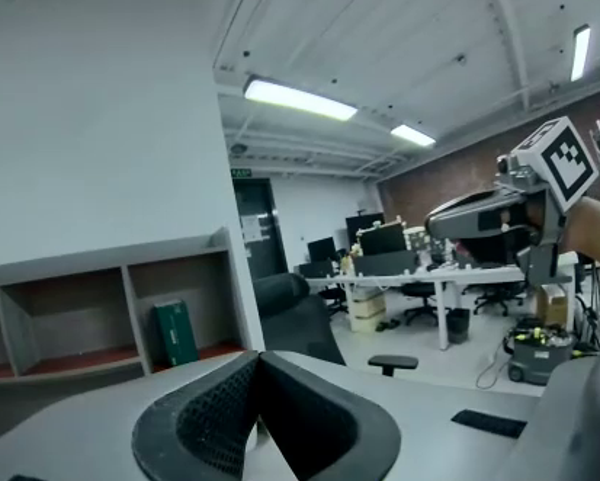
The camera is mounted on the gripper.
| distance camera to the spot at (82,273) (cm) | 34.2 |
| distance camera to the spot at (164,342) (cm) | 43.0 |
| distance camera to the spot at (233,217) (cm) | 70.9 |
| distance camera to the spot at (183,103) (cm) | 65.8 |
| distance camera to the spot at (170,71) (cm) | 64.0 |
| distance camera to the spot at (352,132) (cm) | 341.9 |
